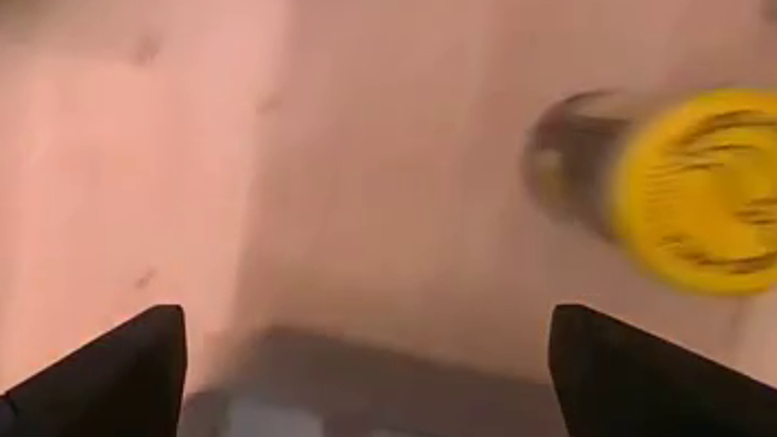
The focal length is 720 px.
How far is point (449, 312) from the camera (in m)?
0.280
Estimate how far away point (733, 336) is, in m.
0.271
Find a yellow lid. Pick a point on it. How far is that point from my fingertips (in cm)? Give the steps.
Where the fingertips would meet: pixel (363, 348), depth ≈ 11.0 cm
Yellow lid: pixel (725, 186), depth ≈ 16.0 cm
Ahead = object depth - fingertip depth = 16.0 - 11.0 = 5.0 cm
Right of the fingertips ≈ 8.6 cm
Down from the fingertips ≈ -2.7 cm
Distance = √(ahead² + right² + down²) = √(5.0² + 8.6² + (-2.7)²) = 10.3 cm
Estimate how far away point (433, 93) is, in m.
0.267
